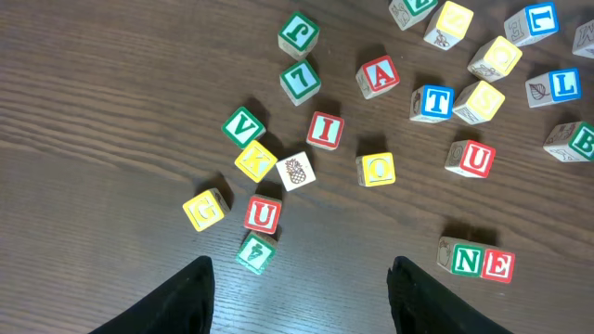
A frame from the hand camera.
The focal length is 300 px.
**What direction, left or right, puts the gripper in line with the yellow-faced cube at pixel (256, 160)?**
left

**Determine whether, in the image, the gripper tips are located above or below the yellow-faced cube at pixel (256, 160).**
Below

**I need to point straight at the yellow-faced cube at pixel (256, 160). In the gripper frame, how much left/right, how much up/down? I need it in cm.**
4.0 to the left and 4.8 down

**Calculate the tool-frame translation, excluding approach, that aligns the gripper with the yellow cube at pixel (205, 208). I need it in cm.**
8.8 to the left and 8.7 down

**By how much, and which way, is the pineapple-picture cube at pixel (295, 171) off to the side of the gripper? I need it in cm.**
0.3 to the left

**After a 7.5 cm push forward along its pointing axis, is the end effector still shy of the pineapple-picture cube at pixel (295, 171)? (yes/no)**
Yes

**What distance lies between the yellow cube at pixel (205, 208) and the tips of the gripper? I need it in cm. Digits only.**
20.8

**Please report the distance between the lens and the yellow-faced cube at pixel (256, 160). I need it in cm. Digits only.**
28.5

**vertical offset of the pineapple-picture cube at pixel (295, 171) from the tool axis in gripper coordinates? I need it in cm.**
5.7 down

